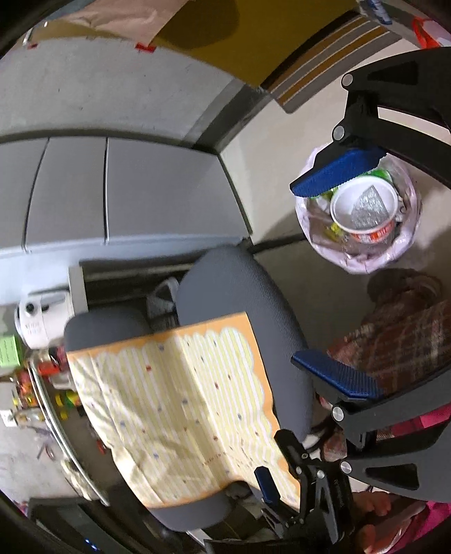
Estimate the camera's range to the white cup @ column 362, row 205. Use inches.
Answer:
15.3 in
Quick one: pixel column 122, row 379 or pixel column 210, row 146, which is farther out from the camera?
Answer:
Pixel column 210, row 146
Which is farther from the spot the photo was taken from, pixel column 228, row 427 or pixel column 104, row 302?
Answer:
Pixel column 104, row 302
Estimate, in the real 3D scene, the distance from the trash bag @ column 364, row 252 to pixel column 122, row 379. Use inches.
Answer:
25.8 in
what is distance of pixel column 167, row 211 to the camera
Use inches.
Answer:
27.5 in
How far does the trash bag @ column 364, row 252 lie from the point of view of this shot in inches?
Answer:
14.7 in
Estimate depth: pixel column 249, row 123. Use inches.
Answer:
33.8 in
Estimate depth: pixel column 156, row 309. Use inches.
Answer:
34.7 in
